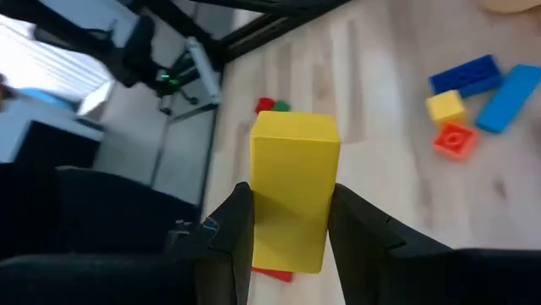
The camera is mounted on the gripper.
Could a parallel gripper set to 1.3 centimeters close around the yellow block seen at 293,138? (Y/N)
N.
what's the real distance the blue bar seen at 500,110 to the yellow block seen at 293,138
About 31.0 centimeters.
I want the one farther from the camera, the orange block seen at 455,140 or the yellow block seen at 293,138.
The orange block.
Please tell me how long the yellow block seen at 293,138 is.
Roughly 6.4 centimeters.
